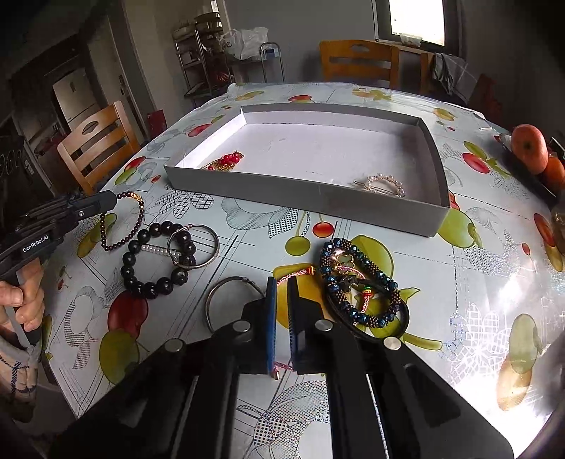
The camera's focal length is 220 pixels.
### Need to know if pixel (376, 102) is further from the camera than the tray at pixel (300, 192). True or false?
True

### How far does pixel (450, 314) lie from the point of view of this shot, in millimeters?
112 millimeters

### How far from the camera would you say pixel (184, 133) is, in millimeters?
391 millimeters

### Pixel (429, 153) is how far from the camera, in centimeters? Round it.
19 centimeters

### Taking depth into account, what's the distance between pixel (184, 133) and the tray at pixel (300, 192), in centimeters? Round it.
35 centimeters

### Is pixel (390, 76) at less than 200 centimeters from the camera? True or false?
True

